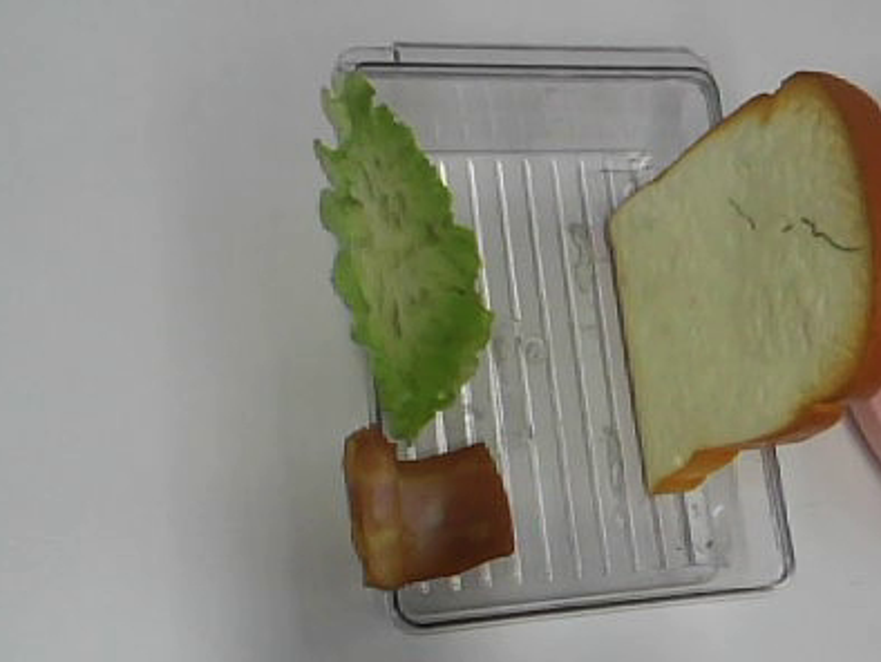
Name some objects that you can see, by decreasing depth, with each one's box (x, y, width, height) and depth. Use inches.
- clear plastic tray: [340, 45, 452, 581], 16.7 in
- green lettuce leaf: [315, 72, 177, 369], 14.9 in

